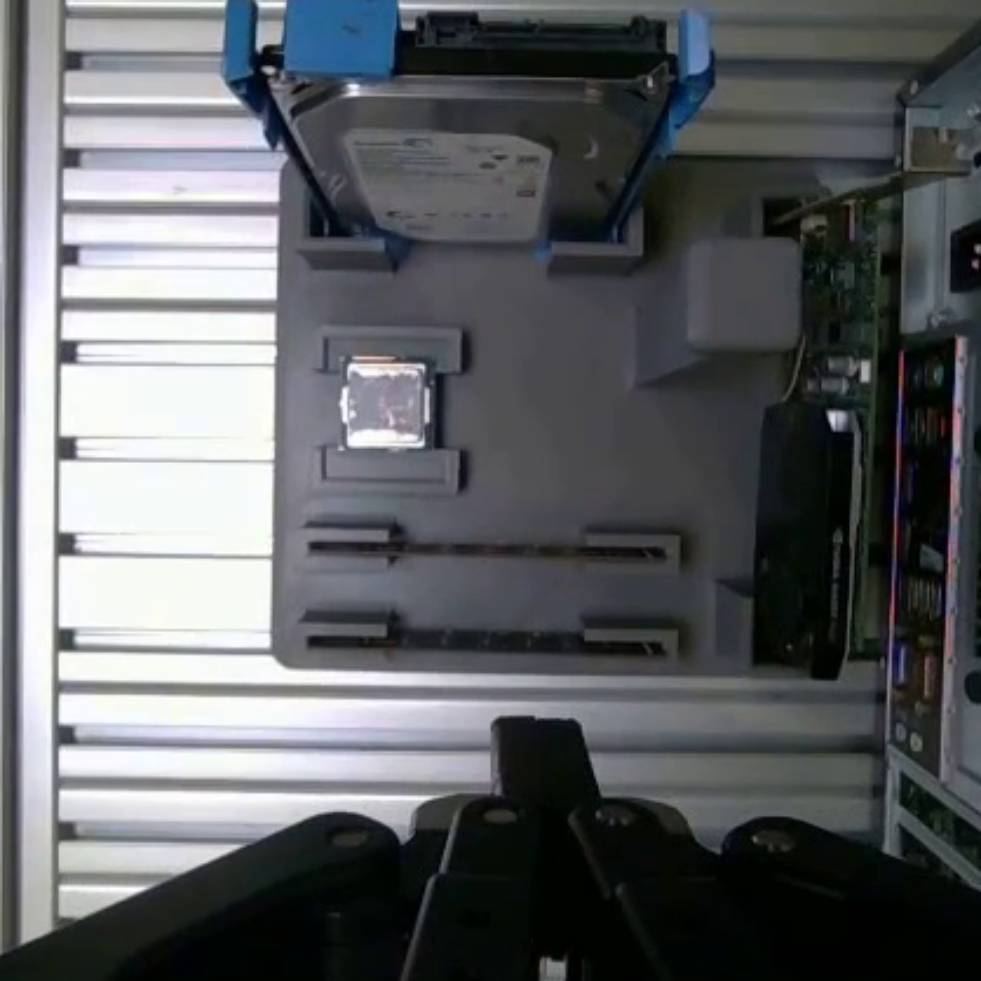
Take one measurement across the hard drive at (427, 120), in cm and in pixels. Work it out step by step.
Actual size ≈ 11.2 cm
Edge pixels: (254, 112), (676, 132)
Apparent size = √((676 - 254)² + (132 - 112)²) = 422 px
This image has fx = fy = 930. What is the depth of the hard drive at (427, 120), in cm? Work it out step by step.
Distance from the camera = focal length × actual size / apparent size = 930 × 11.2 / 422 = 24.7 cm
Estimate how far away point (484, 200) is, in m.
0.306
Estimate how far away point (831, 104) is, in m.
0.375
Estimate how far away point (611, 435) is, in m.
0.368
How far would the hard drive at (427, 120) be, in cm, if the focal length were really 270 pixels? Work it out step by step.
Distance from the camera = focal length × actual size / apparent size = 270 × 11.2 / 422 = 7.2 cm
